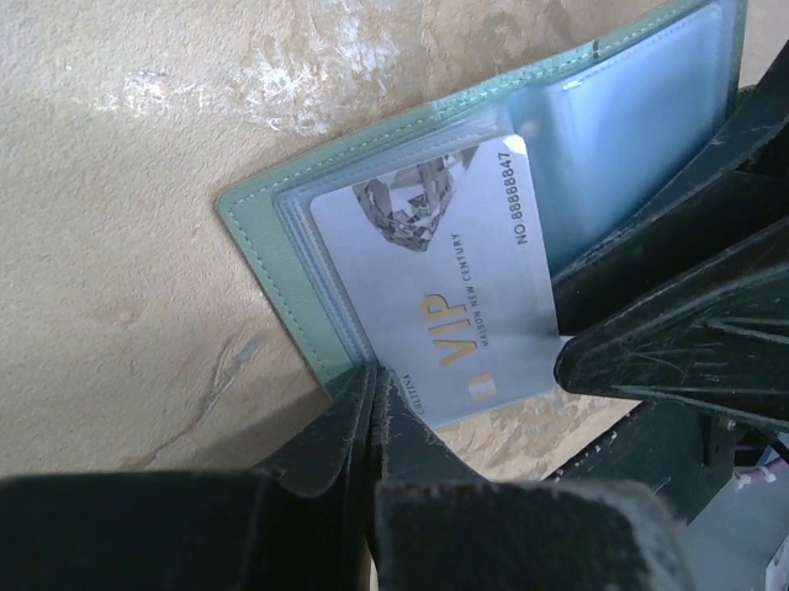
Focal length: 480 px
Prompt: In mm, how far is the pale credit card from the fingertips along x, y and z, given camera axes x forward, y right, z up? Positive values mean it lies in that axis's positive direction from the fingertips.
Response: (-17, 17, 40)

